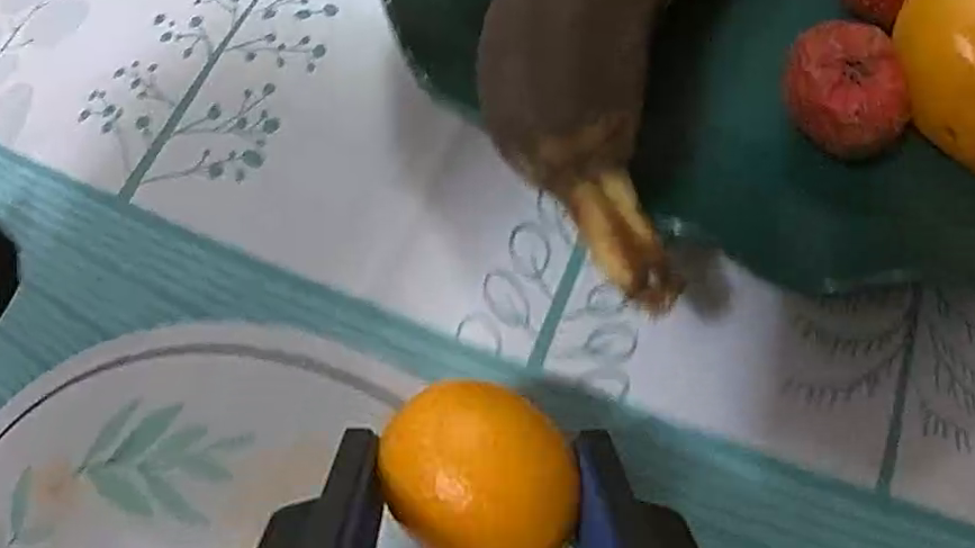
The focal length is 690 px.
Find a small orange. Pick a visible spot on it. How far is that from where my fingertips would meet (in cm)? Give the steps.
Where the fingertips would meet: pixel (480, 458), depth ≈ 12.9 cm
Small orange: pixel (481, 477), depth ≈ 10.5 cm
Forward = object depth − fingertip depth = 10.5 − 12.9 = -2.4 cm
Right of the fingertips ≈ 0.0 cm
Down from the fingertips ≈ -0.4 cm
Total distance = √(forward² + right² + down²) = √((-2.4)² + 0.0² + (-0.4)²) = 2.4 cm
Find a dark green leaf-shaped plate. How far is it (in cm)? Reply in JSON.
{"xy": [725, 172], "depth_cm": 14.3}
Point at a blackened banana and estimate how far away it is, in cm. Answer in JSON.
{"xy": [575, 10], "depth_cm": 12.4}
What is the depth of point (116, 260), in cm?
17.1
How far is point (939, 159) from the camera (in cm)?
14.0
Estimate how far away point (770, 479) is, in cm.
12.5
